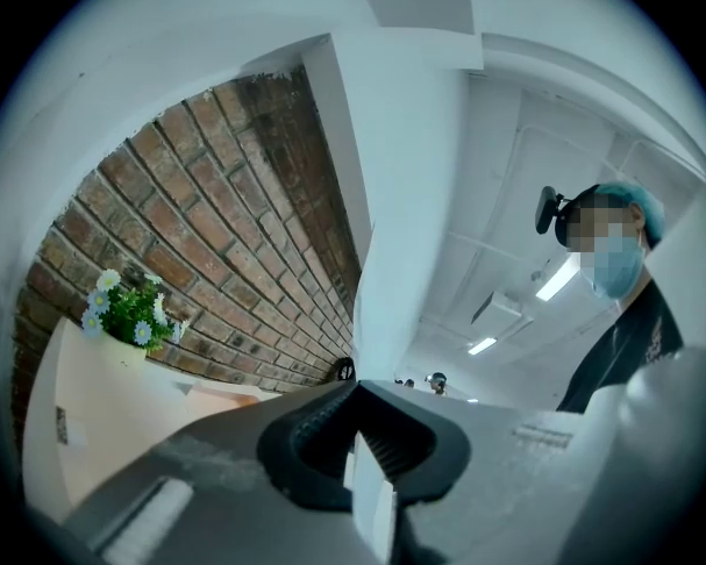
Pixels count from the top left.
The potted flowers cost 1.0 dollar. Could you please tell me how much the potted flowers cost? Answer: 1.0 dollar
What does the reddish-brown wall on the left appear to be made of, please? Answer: Brick
Tell me the distance from the viewpoint to the point located at (403, 221). Answer: Looks like 0.75 m.
Looking at this photo, what's the depth of the surface at (382, 247)? Answer: It's 0.67 m away.
Relative to the camera, is the surface at (507, 219) farther off than the surface at (439, 283)? (yes/no) Answer: no
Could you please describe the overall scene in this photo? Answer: This is a wide, fisheye view of an indoor room, with a dark gripper at the bottom and a white surface holding a small flowering plant on the left. A person in a dark top, with a face covering and headgear, is on the right beneath a white ceiling with bright lights. Other people can be seen farther back in the room.
